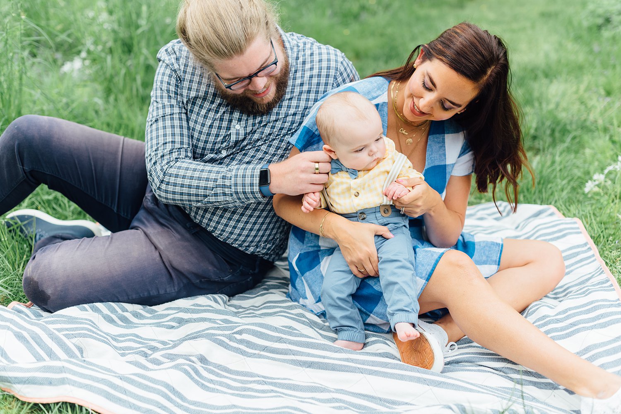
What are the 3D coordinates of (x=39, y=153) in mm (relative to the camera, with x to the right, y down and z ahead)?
(-1321, -260, 2580)

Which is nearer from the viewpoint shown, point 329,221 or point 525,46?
point 329,221

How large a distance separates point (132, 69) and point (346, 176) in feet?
8.50

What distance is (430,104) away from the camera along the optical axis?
7.16 feet

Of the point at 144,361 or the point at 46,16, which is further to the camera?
the point at 46,16

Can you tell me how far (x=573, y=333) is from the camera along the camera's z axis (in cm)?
228

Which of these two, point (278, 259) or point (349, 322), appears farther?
point (278, 259)

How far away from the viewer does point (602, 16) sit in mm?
5230

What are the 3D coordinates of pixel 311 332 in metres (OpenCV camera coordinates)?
(0.01, 0.57, 2.41)

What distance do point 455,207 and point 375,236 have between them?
0.51m

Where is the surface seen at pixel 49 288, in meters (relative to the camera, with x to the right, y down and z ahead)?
(-1.21, 0.38, 2.46)

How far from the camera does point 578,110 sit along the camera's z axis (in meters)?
4.16

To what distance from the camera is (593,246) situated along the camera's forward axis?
287 cm

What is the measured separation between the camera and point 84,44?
14.3ft

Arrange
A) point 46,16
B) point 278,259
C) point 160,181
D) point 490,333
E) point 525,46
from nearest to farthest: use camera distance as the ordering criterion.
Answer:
point 490,333 < point 160,181 < point 278,259 < point 46,16 < point 525,46

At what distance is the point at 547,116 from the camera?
13.4 ft

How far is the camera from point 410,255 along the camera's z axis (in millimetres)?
2205

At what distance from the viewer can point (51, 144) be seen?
2598 mm

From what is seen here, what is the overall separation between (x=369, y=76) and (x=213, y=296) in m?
1.35

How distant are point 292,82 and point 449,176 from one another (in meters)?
0.88

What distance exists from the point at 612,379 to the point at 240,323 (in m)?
1.52

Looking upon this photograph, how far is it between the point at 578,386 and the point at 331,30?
16.7 ft

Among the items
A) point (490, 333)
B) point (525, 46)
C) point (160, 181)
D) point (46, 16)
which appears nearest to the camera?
point (490, 333)
